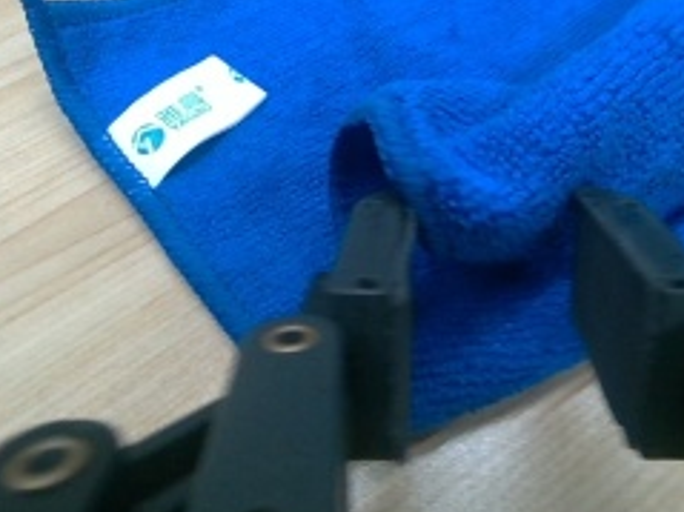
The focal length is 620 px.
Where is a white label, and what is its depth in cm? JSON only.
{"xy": [181, 118], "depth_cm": 15.2}
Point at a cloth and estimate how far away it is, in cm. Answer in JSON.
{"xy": [682, 32], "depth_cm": 12.2}
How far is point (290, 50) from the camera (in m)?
0.166
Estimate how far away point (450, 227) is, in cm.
9.9
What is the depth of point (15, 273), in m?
0.131
